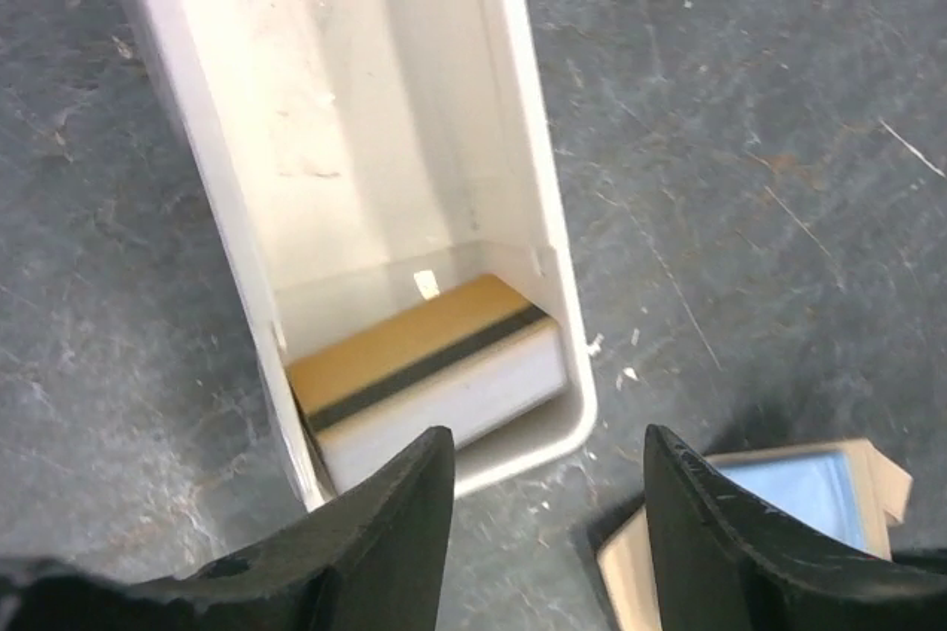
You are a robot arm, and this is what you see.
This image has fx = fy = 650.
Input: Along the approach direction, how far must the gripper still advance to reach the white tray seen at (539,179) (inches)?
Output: 3.4 inches
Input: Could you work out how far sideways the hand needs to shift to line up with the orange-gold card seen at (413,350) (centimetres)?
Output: left by 4.6 centimetres
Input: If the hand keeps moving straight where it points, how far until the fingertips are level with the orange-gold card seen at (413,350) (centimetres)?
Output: 6.2 centimetres
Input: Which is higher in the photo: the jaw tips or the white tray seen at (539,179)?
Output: the white tray seen at (539,179)
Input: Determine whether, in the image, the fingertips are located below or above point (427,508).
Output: above
